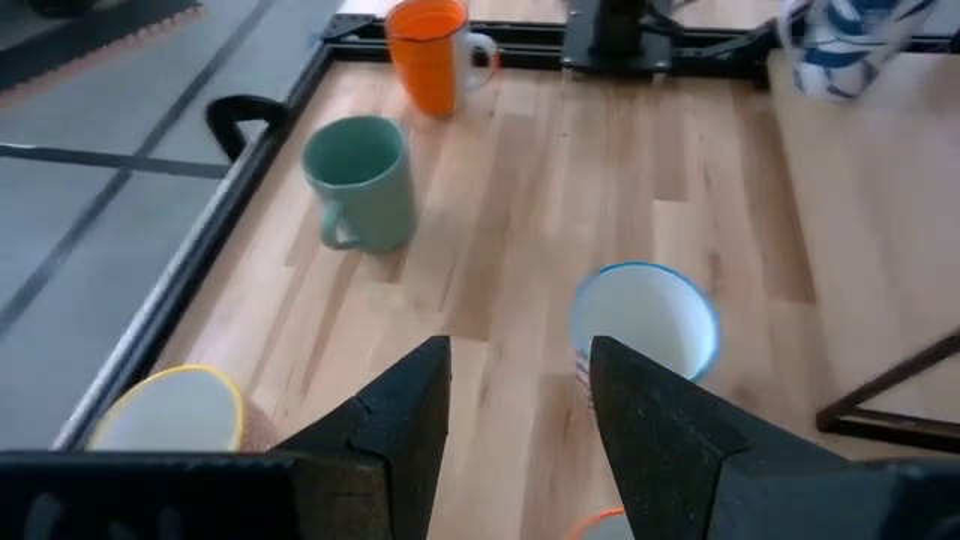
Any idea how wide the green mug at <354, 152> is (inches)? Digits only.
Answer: 3.0
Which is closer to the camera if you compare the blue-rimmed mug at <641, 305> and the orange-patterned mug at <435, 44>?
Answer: blue-rimmed mug
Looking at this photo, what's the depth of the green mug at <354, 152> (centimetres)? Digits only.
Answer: 44.2
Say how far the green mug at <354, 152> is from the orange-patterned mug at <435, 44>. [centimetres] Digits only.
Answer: 14.6
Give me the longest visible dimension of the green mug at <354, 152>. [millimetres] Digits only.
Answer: 116
